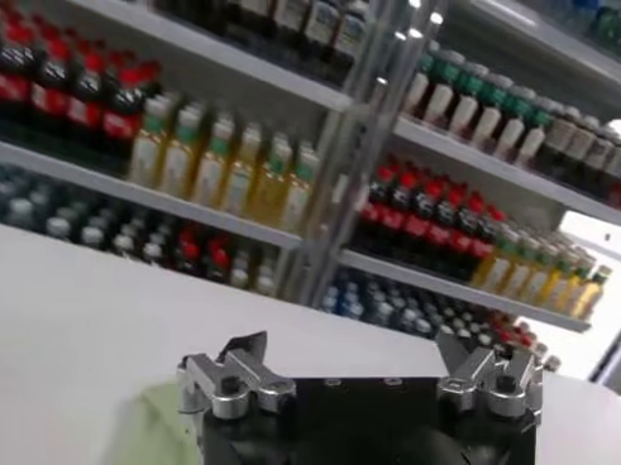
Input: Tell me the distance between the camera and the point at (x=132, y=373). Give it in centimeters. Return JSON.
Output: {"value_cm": 37}
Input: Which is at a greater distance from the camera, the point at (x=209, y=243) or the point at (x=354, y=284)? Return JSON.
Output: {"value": "point at (x=354, y=284)"}
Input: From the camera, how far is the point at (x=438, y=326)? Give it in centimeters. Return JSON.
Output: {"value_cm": 125}
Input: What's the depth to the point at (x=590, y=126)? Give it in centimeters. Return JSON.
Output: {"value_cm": 111}
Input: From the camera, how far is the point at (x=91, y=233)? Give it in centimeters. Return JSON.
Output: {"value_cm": 100}
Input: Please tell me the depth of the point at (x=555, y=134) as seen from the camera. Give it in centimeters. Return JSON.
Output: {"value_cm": 110}
